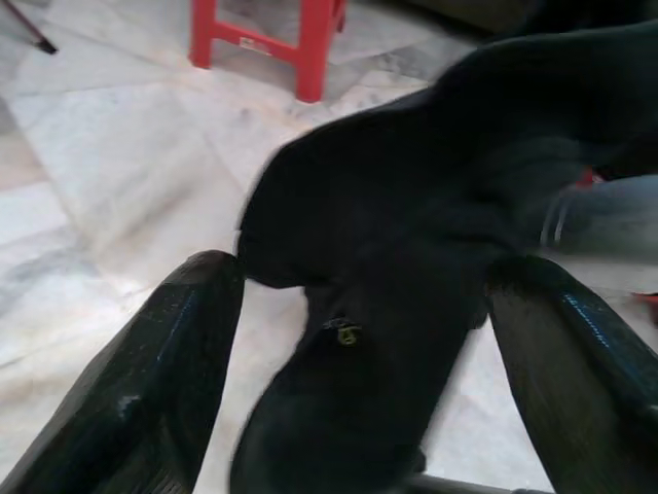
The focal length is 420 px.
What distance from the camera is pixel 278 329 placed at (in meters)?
0.810

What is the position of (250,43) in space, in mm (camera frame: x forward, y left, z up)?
(959, 189, 468)

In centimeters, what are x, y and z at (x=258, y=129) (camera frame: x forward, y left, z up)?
(96.5, 17.1, 27.1)

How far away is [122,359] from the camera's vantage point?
5.9 centimetres

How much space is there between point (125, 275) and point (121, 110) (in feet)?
1.252

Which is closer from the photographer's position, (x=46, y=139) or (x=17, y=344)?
(x=17, y=344)

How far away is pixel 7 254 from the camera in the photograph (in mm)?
748

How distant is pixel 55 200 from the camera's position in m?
0.809

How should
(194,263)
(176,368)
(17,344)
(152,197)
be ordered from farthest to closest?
(152,197), (17,344), (194,263), (176,368)

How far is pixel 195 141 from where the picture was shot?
36.06 inches

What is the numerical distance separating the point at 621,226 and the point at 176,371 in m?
0.323

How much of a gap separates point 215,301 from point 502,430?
0.861 meters

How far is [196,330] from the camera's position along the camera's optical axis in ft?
0.224

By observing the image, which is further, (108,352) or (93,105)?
(93,105)

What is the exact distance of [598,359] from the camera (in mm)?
61

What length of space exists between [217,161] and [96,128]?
0.863 feet

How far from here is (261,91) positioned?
1010mm

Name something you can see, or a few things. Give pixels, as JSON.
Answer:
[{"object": "cloth", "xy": [412, 237]}]
